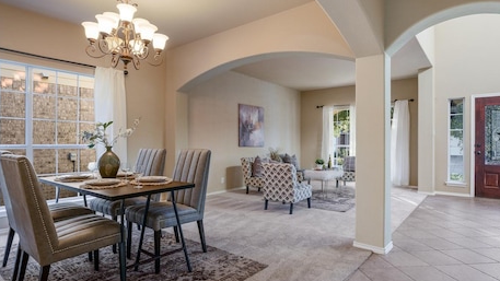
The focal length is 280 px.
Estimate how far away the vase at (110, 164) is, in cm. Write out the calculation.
Edge pixels: (108, 146), (108, 178)
True size ≈ 30.5 cm
Apparent size = 178 − 146 = 32 px
Depth = focal length × true size ÷ apparent size = 280 × 30.5 ÷ 32 = 266.9 cm
